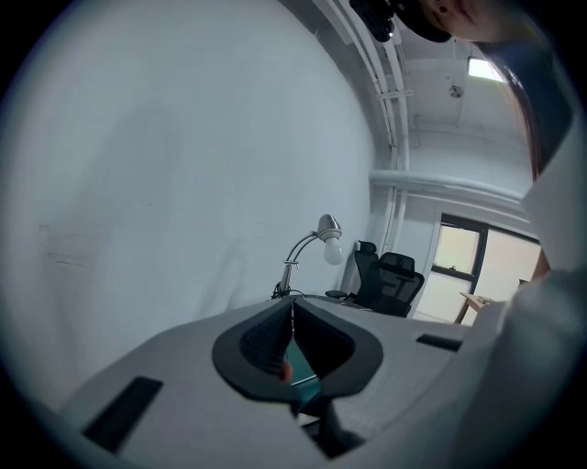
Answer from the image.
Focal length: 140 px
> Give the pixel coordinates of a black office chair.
(x=394, y=276)
